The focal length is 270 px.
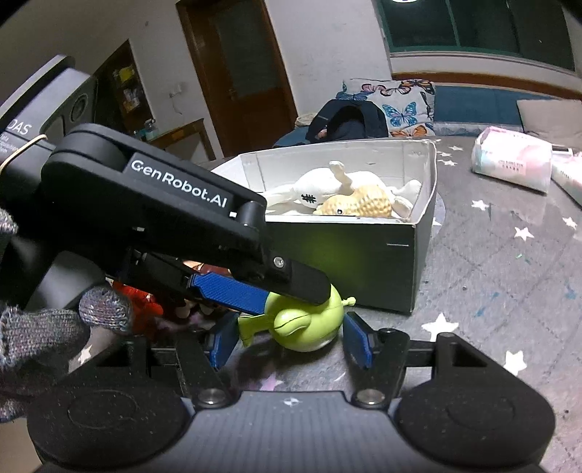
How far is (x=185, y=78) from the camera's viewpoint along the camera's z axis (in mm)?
2093

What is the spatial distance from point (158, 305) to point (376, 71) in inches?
80.33

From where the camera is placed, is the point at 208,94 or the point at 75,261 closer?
the point at 75,261

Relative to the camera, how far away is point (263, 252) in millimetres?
106

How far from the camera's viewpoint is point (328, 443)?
0.137 ft

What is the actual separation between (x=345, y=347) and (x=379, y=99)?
1633 millimetres

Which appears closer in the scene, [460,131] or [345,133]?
[345,133]

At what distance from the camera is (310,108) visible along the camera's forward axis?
6.327 ft

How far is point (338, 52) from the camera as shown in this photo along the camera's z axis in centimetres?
156.3

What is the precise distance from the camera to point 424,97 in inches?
50.94

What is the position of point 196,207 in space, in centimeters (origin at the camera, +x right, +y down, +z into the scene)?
(-2.9, -1.3, 7.8)

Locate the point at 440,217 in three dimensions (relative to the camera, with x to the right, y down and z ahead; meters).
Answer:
(0.158, -0.036, 0.254)

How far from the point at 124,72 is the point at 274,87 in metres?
1.972

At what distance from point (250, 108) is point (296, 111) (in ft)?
1.948

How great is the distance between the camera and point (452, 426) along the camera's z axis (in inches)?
1.55

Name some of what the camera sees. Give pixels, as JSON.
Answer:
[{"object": "grey knit glove", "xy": [43, 338]}]

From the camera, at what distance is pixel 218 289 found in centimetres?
16.3

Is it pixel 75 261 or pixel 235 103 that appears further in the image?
pixel 235 103
